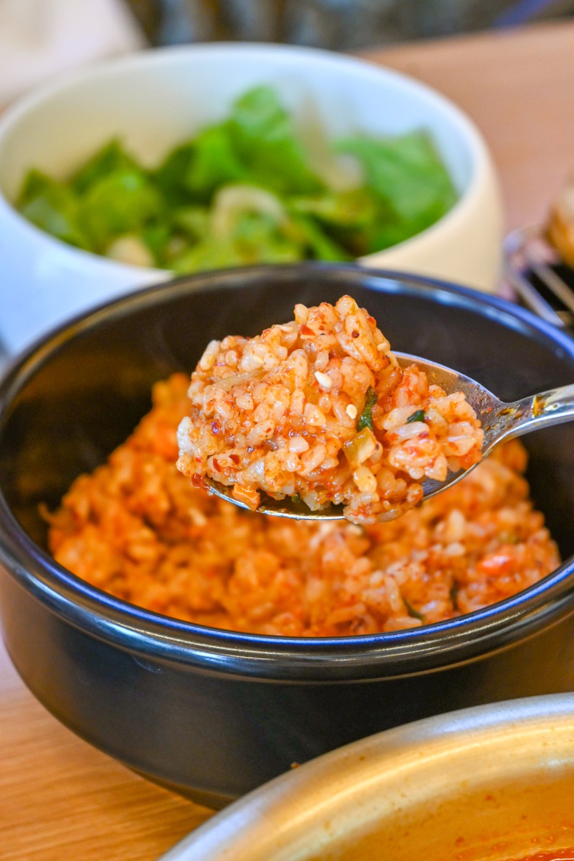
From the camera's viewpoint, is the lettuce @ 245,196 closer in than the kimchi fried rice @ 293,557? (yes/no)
No.

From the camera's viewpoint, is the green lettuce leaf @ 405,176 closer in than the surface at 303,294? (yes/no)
No.

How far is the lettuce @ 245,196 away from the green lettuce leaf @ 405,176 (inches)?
~2 inches

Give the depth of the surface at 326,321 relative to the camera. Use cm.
Somewhere near 27 centimetres.

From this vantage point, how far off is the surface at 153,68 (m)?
It's 0.44 metres away.

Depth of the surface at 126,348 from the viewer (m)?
0.32 metres or so.

